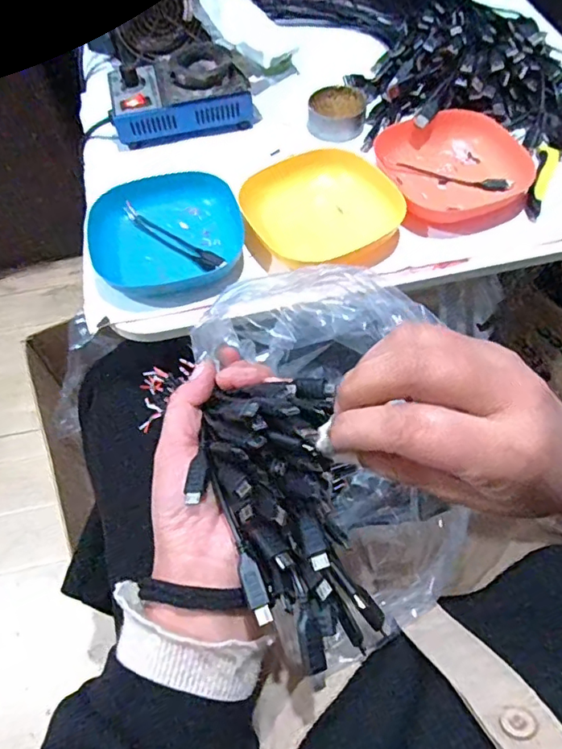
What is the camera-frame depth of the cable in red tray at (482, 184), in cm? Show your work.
Edge pixels: (397, 166), (510, 184)
Real span across the line of sight ≈ 11.5 cm
Span in the image = √((510 − 397)² + (184 − 166)²) = 114 px
Focal length ≈ 540 px
Depth = focal length × real span / span in the image = 540 × 11.5 / 114 = 54.5 cm
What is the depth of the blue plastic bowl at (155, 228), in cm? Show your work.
Edge pixels: (85, 236), (244, 236)
Real span across the line of sight ≈ 14.8 cm
Span in the image = 244 − 85 = 159 px
Depth = focal length × real span / span in the image = 540 × 14.8 / 159 = 50.3 cm
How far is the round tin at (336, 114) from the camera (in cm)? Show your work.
Edge pixels: (308, 114), (365, 114)
Real span across the line of sight ≈ 6.3 cm
Span in the image = 365 − 308 = 57 px
Depth = focal length × real span / span in the image = 540 × 6.3 / 57 = 59.7 cm
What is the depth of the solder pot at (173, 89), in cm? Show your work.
Edge pixels: (111, 108), (249, 83)
Real span across the line of sight ≈ 15.6 cm
Span in the image = √((249 − 111)² + (108 − 83)²) = 140 px
Depth = focal length × real span / span in the image = 540 × 15.6 / 140 = 60.2 cm
